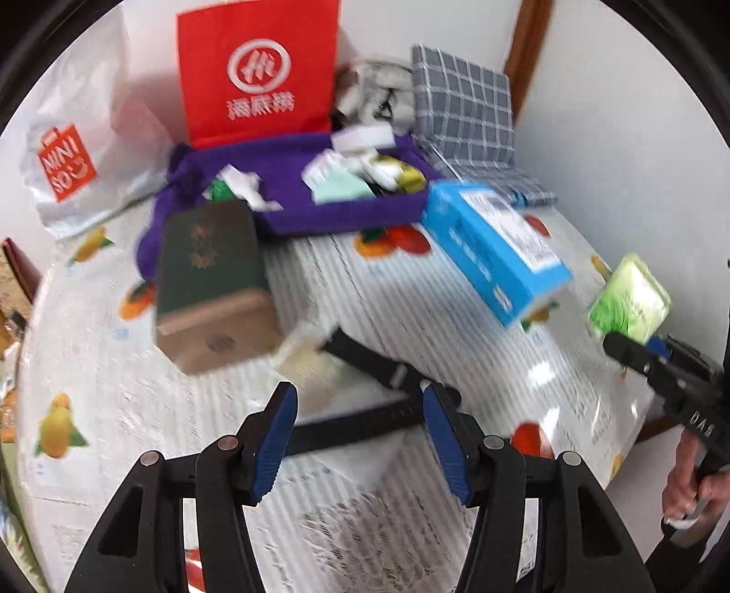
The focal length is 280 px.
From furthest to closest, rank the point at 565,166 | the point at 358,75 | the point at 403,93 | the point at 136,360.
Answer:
the point at 565,166
the point at 403,93
the point at 358,75
the point at 136,360

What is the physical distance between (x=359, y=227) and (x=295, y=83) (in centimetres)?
26.5

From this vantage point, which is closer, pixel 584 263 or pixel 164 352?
pixel 164 352

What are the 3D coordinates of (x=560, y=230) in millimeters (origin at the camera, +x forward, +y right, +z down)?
(383, 350, -151)

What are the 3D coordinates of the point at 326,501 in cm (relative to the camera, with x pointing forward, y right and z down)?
(14.7, -2.1, 11.5)

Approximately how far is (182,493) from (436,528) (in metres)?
0.158

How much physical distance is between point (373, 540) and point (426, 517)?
38 millimetres

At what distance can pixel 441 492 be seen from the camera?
0.157 metres

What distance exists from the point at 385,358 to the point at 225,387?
0.120 metres

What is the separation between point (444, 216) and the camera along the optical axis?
0.866ft

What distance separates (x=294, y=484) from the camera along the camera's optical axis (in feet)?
0.492

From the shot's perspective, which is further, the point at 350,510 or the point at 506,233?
the point at 506,233

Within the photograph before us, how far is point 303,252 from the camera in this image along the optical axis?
260mm

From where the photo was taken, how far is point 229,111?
290mm

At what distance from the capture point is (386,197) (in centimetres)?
27.1

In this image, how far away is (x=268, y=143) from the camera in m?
0.343

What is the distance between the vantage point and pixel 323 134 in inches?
14.44

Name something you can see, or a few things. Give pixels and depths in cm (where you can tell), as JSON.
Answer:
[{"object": "small crumpled clear packet", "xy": [305, 356]}, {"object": "black strap", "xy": [387, 370], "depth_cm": 20.2}]
